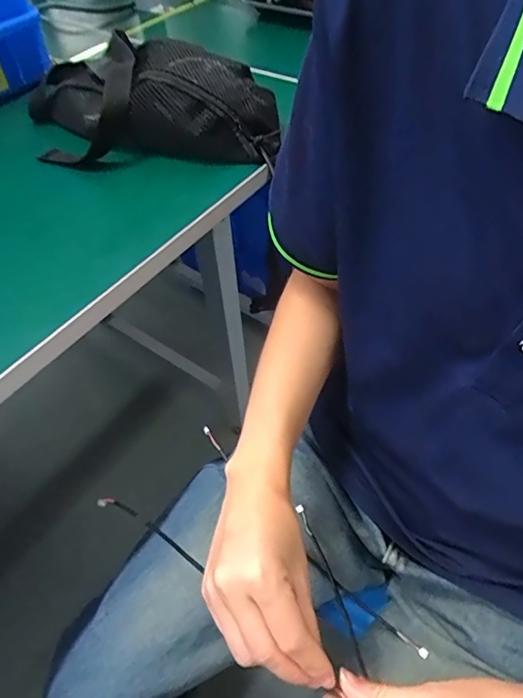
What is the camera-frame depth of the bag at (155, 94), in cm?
49.9
